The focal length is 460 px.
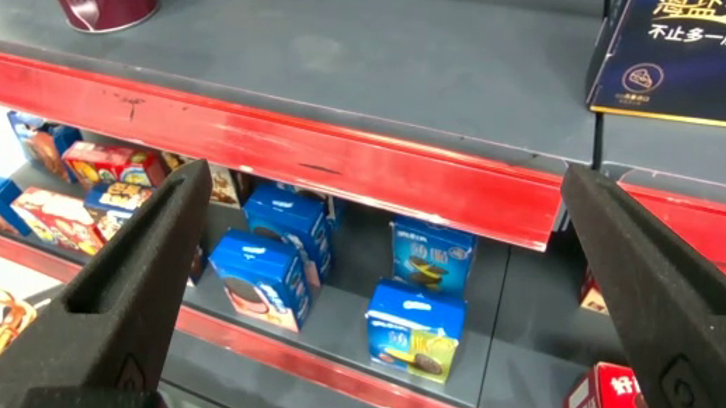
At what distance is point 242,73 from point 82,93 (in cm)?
11.4

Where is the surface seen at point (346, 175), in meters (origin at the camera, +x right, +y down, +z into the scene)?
(-0.010, -0.016, 0.263)

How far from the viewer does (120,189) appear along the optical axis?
62.2cm

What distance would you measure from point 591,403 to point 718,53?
367mm

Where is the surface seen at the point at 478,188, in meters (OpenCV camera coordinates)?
(0.060, -0.008, 0.238)

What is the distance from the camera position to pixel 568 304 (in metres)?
0.605

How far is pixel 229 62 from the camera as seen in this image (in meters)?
0.293

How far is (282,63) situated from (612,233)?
0.238m

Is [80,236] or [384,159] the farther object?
[80,236]

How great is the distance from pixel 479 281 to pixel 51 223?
0.617 m

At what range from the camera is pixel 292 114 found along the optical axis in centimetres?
26.8

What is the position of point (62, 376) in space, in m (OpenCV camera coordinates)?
(-0.042, 0.024, 0.064)

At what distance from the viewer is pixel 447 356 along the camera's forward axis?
49.7cm

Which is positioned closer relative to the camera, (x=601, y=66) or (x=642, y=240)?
(x=642, y=240)

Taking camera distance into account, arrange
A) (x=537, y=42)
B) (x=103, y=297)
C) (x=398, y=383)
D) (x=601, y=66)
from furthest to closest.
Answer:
(x=398, y=383) > (x=537, y=42) > (x=601, y=66) > (x=103, y=297)

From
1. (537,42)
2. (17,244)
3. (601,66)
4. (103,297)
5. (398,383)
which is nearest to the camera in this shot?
(103,297)

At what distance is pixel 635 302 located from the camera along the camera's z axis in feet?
0.297

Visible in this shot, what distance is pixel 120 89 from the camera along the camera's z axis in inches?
11.38

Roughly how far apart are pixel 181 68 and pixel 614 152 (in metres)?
0.257

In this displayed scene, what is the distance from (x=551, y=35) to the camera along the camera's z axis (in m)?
0.289

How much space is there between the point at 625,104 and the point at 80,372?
0.254 m

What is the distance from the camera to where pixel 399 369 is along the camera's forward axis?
1.843ft
